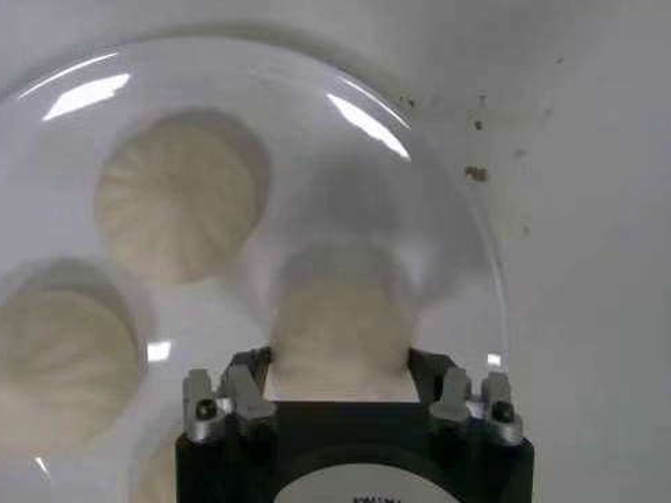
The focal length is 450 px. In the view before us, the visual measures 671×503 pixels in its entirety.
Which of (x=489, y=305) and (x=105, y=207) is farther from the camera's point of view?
(x=489, y=305)

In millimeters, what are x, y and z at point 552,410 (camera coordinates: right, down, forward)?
(137, 101, 287)

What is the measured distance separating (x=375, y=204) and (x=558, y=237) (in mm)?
123

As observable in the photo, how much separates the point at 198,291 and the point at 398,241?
117mm

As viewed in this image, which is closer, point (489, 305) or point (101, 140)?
point (101, 140)

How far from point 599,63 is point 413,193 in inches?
6.20

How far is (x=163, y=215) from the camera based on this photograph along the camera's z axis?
21.8 centimetres

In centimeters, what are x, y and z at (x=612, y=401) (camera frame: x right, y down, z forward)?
(17.9, 9.7, 29.4)

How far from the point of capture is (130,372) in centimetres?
22.3

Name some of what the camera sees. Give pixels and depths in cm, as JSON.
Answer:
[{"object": "plate", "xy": [450, 205], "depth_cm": 25.7}]

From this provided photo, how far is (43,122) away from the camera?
0.704 ft

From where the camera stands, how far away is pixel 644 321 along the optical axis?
0.979ft

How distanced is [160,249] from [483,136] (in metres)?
0.20

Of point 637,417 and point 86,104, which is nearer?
point 86,104

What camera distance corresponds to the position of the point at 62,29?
0.777 feet

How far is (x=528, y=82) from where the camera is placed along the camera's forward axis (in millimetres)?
284

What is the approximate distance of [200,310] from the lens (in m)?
0.25

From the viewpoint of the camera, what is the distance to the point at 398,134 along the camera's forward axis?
24.5 cm
